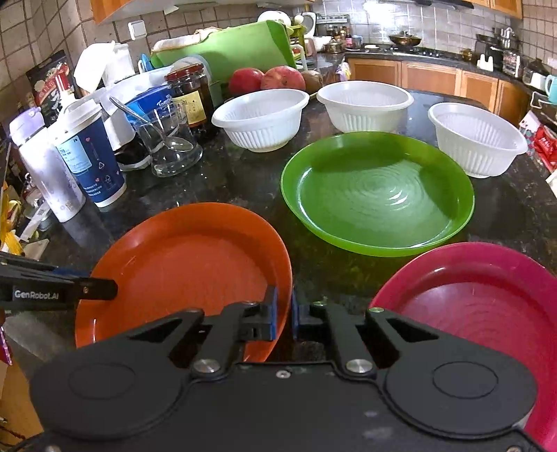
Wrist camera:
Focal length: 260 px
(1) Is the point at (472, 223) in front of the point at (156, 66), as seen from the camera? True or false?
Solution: true
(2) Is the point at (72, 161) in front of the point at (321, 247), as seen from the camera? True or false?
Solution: false
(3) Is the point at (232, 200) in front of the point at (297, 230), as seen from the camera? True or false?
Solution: false
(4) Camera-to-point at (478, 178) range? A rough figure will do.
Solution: 228 millimeters
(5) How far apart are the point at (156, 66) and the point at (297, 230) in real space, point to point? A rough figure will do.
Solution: 701 millimeters
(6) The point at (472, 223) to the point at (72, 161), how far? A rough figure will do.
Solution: 439 millimeters
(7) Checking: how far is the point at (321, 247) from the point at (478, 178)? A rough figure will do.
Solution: 203 millimeters
